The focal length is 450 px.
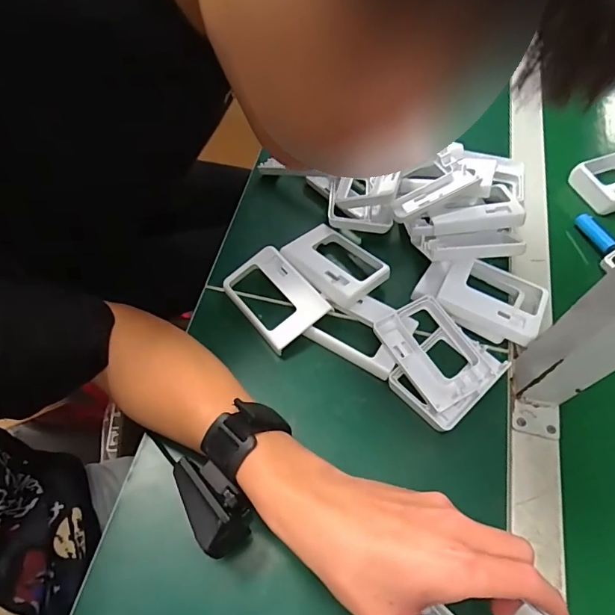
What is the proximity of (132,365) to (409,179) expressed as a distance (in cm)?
34.4

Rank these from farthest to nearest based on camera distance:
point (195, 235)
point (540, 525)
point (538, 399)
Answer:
point (195, 235) → point (538, 399) → point (540, 525)

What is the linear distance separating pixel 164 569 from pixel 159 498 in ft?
0.167

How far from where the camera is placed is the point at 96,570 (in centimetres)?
30.7

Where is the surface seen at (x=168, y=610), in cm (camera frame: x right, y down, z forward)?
(-9.8, 21.5, 30.0)

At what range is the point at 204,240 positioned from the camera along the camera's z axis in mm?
738

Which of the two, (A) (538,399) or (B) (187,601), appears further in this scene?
(A) (538,399)

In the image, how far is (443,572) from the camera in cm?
22.1

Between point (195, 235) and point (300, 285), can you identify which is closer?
point (300, 285)

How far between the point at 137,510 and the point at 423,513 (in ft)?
0.723

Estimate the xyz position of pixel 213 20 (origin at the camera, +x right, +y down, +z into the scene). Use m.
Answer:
(-0.042, -0.125, 0.204)

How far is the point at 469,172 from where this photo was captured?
0.494 m

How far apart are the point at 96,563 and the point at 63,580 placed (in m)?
0.114

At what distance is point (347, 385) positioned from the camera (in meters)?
0.392

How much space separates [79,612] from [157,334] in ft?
0.666

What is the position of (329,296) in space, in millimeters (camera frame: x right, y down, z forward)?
(19, -8, 426)

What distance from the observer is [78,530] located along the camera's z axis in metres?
0.409

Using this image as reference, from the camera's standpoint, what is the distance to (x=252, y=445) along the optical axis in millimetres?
276

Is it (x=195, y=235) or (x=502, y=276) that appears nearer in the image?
(x=502, y=276)

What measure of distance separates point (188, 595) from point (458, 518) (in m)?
0.200

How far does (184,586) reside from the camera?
308mm

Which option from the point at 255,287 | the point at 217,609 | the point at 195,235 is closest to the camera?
the point at 217,609

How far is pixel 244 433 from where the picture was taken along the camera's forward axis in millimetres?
278
